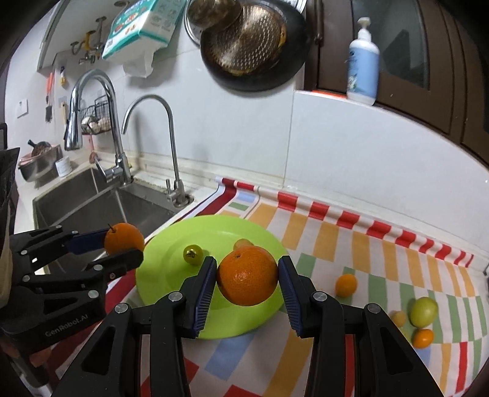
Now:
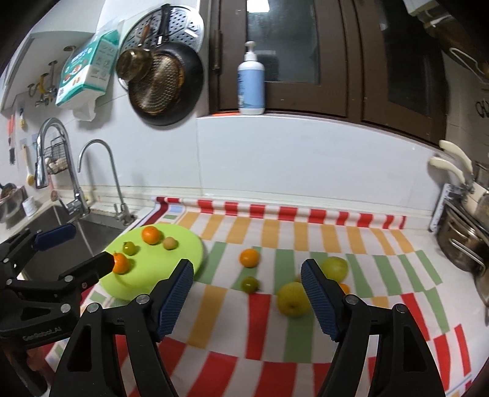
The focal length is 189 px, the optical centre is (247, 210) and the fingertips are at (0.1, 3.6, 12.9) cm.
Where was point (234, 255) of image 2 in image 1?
[325, 276]
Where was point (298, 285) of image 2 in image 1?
[395, 326]
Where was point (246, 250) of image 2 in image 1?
[345, 275]
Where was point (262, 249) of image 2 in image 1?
[355, 273]
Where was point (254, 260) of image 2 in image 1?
[353, 289]
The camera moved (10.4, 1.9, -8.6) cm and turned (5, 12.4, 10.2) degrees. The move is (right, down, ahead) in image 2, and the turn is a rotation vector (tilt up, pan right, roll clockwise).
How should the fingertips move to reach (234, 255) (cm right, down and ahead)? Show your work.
Same point in image 1: (325, 276)
Lens distortion: too large to triangulate
Depth by eye: about 35.8 cm
Right of the camera: about -2.4 cm
Down from the camera: about 8.7 cm
From the fingertips = (right, down, depth) - fingertips = (-2.4, 8.7, 35.8) - (0.1, 3.6, 12.9) = (-2.5, 5.1, 22.9) cm
Would the fingertips close on that exact spot? no
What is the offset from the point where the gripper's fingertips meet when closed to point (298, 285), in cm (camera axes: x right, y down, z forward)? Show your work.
Same point in image 1: (395, 326)
Lens distortion: too large to triangulate
Depth by eye: about 23.8 cm
Right of the camera: about 7.1 cm
Down from the camera: about 10.4 cm
From the fingertips = (right, down, depth) - fingertips = (7.1, 10.4, 23.8) - (0.1, 3.6, 12.9) = (7.0, 6.8, 10.9) cm
Would the fingertips close on that exact spot? no
